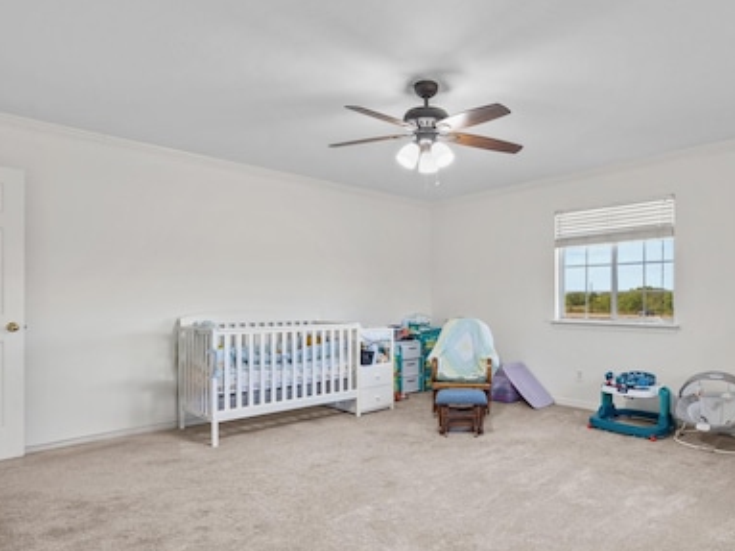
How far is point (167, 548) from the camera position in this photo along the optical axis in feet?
7.62

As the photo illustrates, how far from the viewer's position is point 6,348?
373cm

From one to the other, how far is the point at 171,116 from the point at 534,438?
3.54 metres

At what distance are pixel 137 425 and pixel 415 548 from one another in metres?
2.99

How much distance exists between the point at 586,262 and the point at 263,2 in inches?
153

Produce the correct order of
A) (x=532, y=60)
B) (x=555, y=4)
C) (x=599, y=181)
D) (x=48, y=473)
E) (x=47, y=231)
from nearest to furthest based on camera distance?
(x=555, y=4) → (x=532, y=60) → (x=48, y=473) → (x=47, y=231) → (x=599, y=181)

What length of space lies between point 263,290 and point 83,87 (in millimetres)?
2358

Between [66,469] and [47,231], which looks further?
[47,231]

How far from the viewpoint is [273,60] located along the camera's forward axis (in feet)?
9.35

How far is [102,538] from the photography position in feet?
8.00

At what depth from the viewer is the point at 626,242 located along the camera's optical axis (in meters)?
4.67

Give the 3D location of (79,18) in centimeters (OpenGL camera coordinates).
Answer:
(-128, 115, -255)

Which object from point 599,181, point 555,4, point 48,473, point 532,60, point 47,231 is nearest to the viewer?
point 555,4

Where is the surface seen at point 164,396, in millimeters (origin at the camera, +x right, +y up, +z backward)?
(-1678, -1028, -4528)

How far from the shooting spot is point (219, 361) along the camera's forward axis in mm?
4007

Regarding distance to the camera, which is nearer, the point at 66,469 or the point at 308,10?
the point at 308,10

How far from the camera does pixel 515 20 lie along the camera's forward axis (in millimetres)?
2329

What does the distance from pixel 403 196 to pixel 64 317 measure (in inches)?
145

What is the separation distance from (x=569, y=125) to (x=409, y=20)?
5.89ft

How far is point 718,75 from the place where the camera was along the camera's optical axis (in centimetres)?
276

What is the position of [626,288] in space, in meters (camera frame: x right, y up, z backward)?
(2.47, -0.13, -4.68)

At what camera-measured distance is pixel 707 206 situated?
13.3 feet
